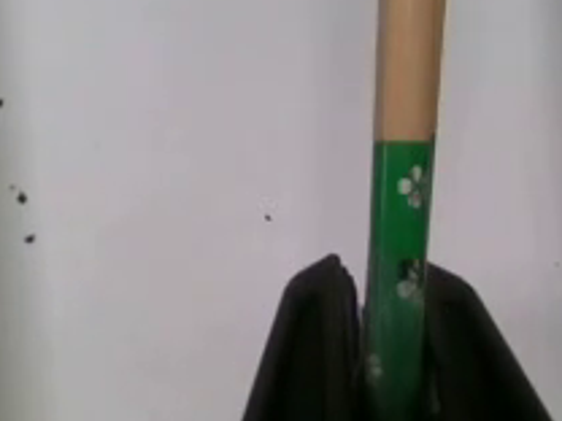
1. Under 20cm from the camera, point [225, 195]?
no
2. how far is it point [241, 101] to point [47, 198]
No need to be exact.
8cm
3. Can you tell how far point [457, 82] is from the camera? No need to be exact.
34cm
4. Give me the depth of point [241, 101]. No need to be exact.
33cm
5. What's the straight distance from point [112, 249] over to point [457, 82]? No need to be exact.
14cm
6. Please tell me the depth of point [557, 389] as seen from the camera. No need to be exact.
32cm
7. Report the depth value at point [112, 249]. No need to be exact.
32cm
8. Guess how far point [47, 198] is from the lens. No need to be exact.
32cm
